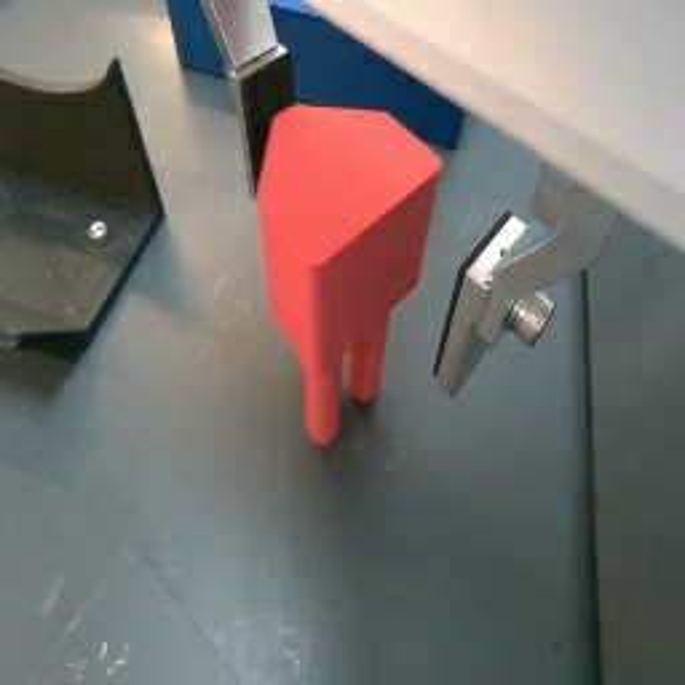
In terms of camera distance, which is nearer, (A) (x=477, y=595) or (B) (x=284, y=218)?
(B) (x=284, y=218)

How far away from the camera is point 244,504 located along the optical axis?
0.596 feet

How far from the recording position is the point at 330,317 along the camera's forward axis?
0.126m

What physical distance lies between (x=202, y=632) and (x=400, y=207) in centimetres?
13.9

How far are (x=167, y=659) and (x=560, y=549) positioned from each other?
0.529 feet

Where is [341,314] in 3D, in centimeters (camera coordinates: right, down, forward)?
(0.2, -0.7, 13.0)

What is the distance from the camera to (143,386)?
0.206 m

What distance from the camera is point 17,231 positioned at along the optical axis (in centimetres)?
24.3

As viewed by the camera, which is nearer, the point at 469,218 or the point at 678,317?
the point at 678,317

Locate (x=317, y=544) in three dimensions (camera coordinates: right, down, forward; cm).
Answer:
(-0.7, 6.4, 17.5)

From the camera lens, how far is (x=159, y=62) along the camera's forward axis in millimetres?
340

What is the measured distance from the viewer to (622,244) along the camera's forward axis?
0.731 feet

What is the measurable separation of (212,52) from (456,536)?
12.08 inches

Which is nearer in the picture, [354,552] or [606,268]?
[354,552]

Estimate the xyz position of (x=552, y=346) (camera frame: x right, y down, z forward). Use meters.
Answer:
(0.116, 0.002, 0.221)

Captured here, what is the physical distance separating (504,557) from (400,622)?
0.049 m

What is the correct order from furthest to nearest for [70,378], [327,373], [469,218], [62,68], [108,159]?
[62,68]
[469,218]
[108,159]
[70,378]
[327,373]

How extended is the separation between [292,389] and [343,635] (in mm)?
86

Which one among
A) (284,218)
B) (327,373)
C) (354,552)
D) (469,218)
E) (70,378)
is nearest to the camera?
(284,218)

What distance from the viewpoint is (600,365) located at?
20.2cm

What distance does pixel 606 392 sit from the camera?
0.636 ft

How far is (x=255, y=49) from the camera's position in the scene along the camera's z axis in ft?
0.463
